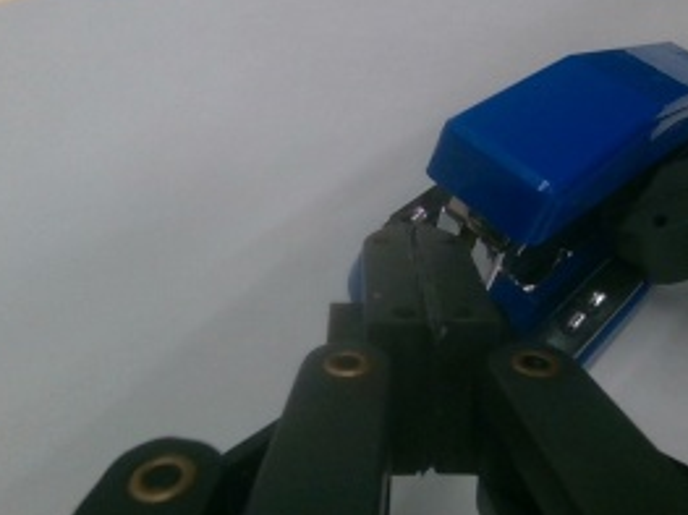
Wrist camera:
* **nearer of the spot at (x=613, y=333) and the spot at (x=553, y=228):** the spot at (x=553, y=228)
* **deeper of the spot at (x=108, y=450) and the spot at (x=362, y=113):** the spot at (x=362, y=113)
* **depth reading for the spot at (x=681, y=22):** 23.6 cm
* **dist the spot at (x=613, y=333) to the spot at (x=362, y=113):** 10.2 cm
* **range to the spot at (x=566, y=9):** 23.7 cm
